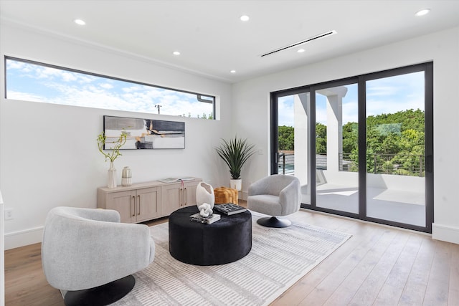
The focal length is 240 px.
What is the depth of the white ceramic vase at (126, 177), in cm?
379.7
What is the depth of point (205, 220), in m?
2.63
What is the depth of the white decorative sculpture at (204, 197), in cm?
295.1
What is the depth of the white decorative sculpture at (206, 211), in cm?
267.4
